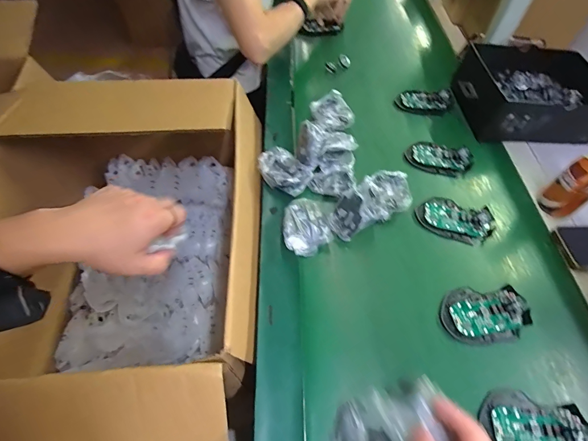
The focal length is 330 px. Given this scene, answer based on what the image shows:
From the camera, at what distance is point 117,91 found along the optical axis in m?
0.614

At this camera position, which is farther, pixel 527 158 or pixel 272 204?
pixel 527 158

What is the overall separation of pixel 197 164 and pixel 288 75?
266 millimetres

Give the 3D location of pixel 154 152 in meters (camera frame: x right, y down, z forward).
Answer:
(-0.308, -0.149, 0.751)

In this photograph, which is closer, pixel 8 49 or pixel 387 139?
pixel 387 139

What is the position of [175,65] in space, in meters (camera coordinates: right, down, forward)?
(-0.333, -0.436, 0.957)

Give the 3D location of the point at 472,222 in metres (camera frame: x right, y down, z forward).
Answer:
(0.273, 0.004, 0.495)

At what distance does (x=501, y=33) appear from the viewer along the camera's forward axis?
658 mm

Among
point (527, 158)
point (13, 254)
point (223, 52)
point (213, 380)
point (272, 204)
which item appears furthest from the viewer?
point (223, 52)

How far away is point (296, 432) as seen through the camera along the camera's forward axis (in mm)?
364

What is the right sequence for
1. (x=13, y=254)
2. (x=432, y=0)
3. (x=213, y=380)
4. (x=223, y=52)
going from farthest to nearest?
(x=432, y=0) → (x=223, y=52) → (x=213, y=380) → (x=13, y=254)

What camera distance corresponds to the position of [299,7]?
2.173 feet

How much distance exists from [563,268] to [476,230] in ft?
0.449

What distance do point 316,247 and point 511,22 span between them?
0.603 m

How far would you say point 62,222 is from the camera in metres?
0.324

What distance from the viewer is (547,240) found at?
0.496m

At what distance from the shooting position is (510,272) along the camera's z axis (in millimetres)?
489

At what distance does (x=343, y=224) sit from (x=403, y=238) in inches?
3.86

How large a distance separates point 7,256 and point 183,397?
215 millimetres

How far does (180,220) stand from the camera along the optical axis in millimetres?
393

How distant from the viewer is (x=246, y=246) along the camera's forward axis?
0.464 m

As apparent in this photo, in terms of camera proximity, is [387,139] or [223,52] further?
[223,52]

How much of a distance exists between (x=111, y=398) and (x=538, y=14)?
1.144m
